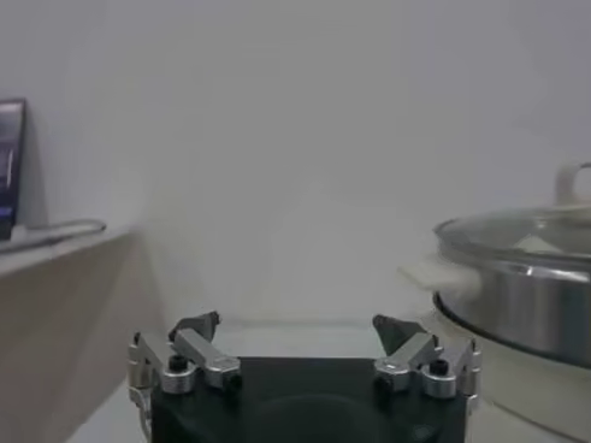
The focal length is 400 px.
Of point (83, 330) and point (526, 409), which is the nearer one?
point (526, 409)

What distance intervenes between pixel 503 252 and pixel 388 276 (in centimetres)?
44.0

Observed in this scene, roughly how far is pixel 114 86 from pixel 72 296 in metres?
0.421

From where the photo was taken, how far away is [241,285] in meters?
0.748

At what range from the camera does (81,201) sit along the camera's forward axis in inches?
29.74

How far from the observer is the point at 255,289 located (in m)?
0.746

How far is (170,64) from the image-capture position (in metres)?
0.721

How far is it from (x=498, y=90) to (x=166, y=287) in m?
0.697

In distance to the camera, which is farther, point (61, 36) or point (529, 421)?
point (61, 36)

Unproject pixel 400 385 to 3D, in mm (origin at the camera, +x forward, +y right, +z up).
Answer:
(152, 40, -63)

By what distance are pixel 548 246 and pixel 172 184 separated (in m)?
0.599

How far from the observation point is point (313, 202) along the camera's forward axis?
0.726 metres

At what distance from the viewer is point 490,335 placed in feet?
1.014

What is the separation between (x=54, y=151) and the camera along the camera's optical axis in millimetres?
750

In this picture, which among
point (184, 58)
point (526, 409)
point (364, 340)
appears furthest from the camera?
point (184, 58)

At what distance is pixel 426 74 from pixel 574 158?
287mm

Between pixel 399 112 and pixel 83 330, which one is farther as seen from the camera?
pixel 83 330

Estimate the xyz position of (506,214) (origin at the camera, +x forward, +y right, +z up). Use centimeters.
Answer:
(47.9, 25.1, 0.8)

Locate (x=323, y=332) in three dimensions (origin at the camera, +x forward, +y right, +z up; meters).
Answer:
(0.690, 0.047, -0.193)

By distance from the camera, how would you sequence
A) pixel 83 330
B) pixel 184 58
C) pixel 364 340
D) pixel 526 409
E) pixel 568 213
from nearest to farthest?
pixel 526 409 → pixel 568 213 → pixel 364 340 → pixel 184 58 → pixel 83 330

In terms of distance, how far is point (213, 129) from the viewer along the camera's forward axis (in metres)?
0.726

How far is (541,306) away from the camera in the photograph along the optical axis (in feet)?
0.903

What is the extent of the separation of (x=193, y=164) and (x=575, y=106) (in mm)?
667
